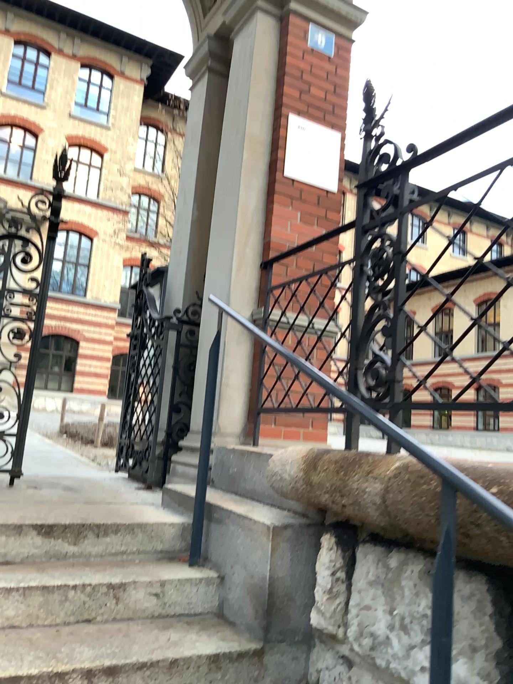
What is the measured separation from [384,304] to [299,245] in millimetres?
864

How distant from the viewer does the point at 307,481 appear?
1868mm

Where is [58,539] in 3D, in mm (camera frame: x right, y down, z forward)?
(-789, 822, 2277)

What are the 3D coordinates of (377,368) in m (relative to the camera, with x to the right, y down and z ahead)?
(0.43, 0.12, 2.02)

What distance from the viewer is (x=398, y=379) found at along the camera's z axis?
1.88 meters

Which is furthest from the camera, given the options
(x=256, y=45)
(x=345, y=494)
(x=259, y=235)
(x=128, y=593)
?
(x=256, y=45)

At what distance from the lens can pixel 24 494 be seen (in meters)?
2.71

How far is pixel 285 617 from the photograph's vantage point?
76.5 inches

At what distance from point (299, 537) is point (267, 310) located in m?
1.48

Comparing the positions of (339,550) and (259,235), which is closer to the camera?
(339,550)

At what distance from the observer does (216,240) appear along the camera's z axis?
3598mm

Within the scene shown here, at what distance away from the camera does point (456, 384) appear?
5.37 ft

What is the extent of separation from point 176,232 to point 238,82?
112 cm

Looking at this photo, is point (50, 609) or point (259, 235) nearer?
point (50, 609)

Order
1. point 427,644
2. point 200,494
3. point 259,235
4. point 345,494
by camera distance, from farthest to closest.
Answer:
point 259,235 → point 200,494 → point 345,494 → point 427,644

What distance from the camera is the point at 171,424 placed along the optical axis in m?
3.72

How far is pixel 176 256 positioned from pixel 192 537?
2260mm

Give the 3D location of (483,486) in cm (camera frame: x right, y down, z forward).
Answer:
(59, 39, 147)

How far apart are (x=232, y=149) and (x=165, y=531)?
239cm

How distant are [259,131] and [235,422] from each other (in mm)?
1823

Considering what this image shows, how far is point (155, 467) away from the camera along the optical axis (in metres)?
3.57

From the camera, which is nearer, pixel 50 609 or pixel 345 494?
pixel 345 494

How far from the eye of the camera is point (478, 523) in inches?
52.6
